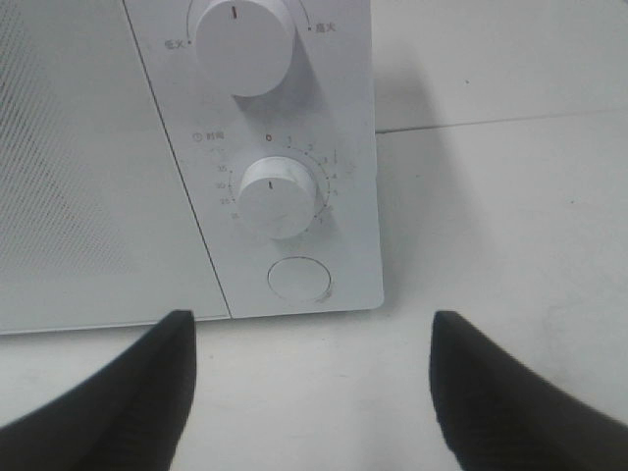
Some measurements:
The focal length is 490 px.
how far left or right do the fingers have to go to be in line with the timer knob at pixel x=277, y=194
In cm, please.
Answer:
left 1.5
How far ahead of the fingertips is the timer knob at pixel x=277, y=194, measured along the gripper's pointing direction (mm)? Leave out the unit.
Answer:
108
